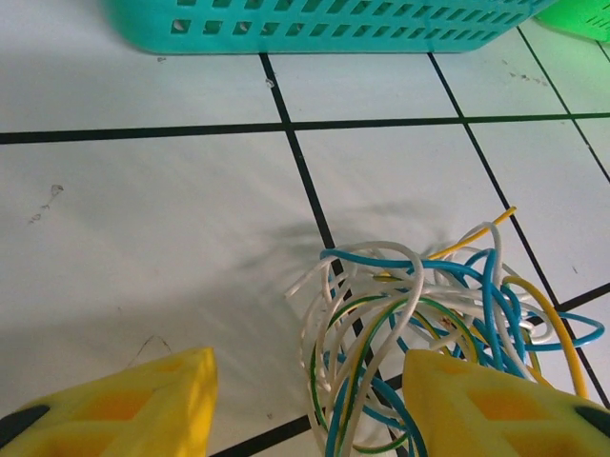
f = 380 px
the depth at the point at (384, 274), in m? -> ~0.133m
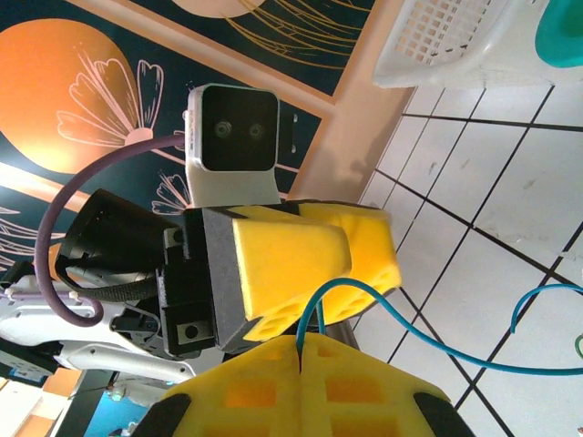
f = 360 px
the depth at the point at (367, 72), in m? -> ~0.652m
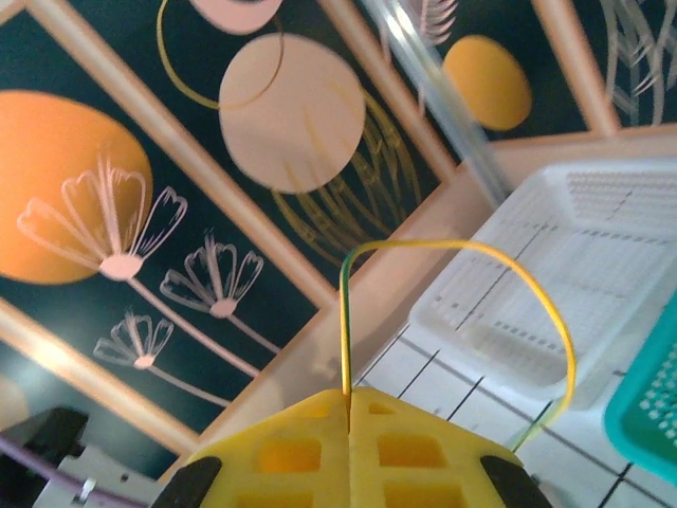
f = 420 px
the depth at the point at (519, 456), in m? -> ~0.472m
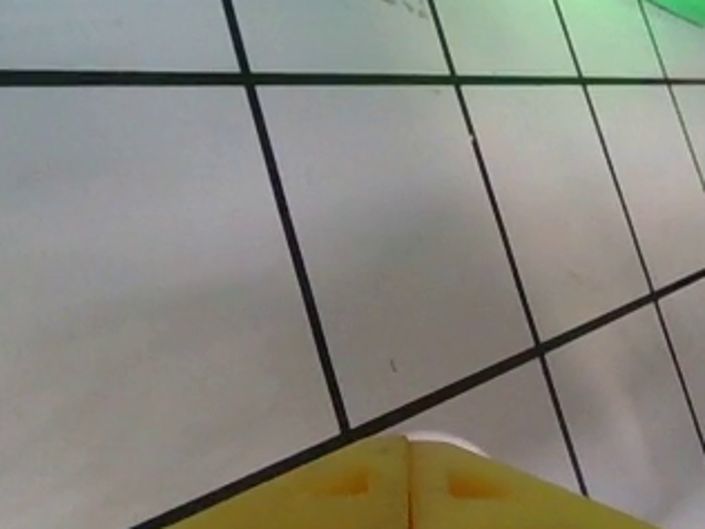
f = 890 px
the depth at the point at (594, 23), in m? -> ~0.414m
